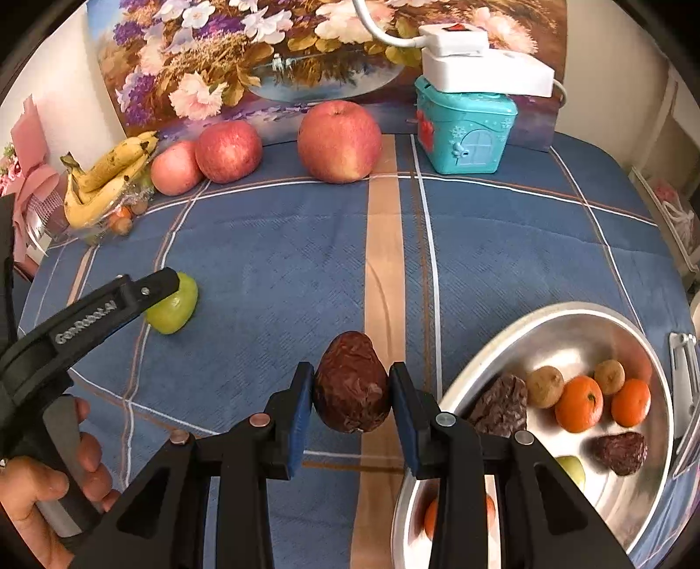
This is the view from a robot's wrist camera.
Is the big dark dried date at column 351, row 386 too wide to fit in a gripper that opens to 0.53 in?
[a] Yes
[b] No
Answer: [a] Yes
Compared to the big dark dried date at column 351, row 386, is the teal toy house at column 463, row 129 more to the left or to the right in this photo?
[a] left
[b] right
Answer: [b] right
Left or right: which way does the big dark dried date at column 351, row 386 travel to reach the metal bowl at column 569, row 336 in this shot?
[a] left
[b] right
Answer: [b] right
